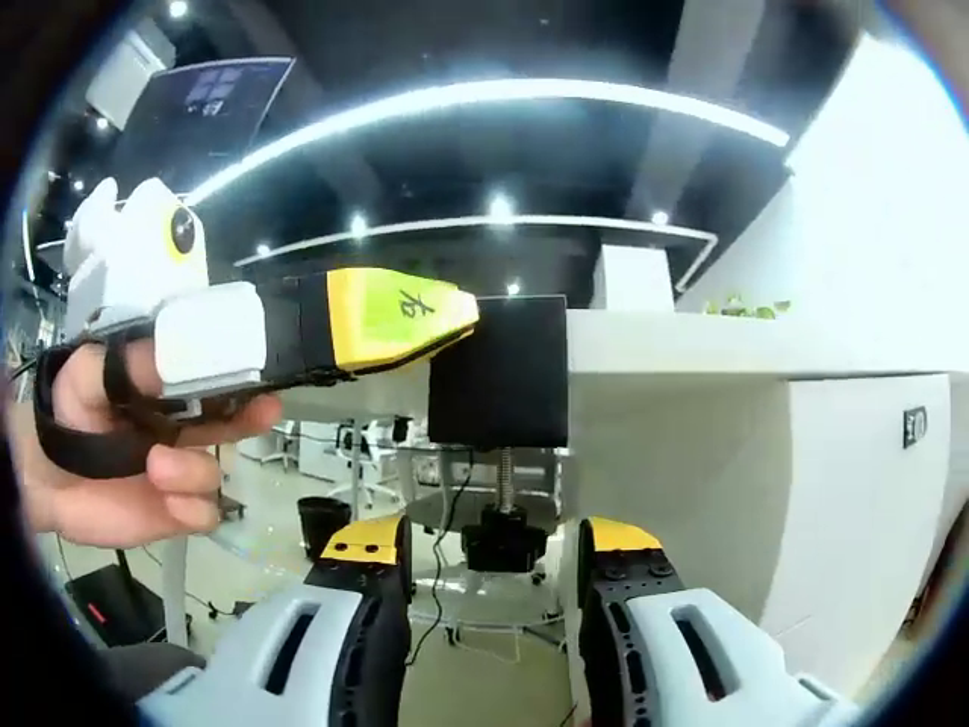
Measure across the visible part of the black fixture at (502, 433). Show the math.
Actual size ~ 4.8 cm
Edges: (429, 433), (567, 433)
Size in pixels = 567 - 429 = 138 px
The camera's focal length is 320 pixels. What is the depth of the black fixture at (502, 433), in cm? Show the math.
Distance from the camera = focal length * actual size / size in pixels = 320 * 4.8 / 138 = 11.1 cm
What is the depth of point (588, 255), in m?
3.63
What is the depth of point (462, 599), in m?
0.95
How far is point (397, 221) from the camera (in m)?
3.20
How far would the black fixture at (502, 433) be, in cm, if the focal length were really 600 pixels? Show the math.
Distance from the camera = focal length * actual size / size in pixels = 600 * 4.8 / 138 = 20.9 cm
